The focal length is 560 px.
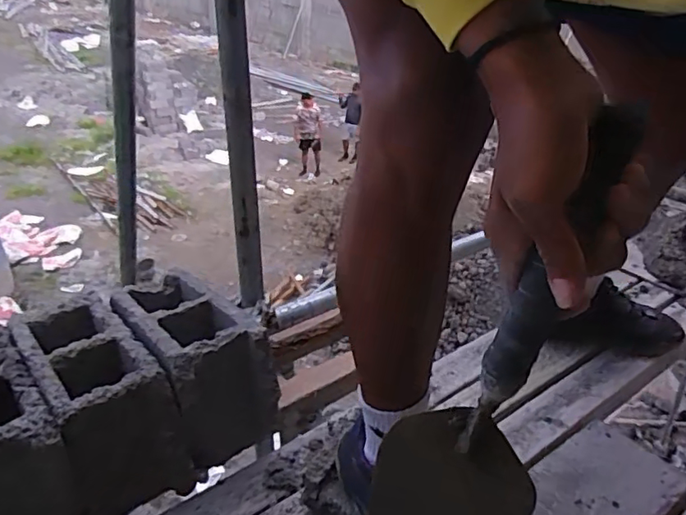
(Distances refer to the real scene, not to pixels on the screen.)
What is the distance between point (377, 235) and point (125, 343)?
1.557 ft

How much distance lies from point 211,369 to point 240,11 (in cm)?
55.1

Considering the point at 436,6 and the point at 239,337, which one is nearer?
the point at 436,6

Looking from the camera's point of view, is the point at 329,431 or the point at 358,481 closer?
the point at 358,481

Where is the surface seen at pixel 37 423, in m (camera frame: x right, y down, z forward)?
(-0.325, 0.178, 0.648)

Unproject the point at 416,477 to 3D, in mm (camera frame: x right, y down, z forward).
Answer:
(49, 142, 363)

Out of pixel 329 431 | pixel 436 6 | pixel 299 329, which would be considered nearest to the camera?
pixel 436 6

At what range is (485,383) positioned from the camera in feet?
1.06

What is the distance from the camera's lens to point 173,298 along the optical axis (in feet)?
3.01

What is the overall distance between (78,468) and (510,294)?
57.5 centimetres

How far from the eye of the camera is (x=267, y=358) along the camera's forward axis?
0.78 meters

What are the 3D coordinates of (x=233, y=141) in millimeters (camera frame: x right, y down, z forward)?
(-185, -204, 993)

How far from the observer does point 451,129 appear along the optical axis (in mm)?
376

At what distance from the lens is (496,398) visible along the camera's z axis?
323 mm

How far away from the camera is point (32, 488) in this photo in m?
0.66

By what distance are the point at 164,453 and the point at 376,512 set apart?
437 mm

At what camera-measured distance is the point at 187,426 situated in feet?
2.41

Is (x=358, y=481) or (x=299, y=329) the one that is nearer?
(x=358, y=481)

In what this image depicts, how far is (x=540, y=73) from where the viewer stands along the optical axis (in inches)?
11.04

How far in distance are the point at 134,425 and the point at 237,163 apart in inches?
19.29

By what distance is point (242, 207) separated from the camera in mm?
1049

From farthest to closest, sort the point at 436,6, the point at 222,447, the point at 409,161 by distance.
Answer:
the point at 222,447 > the point at 409,161 > the point at 436,6

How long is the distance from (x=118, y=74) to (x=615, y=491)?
44.68 inches
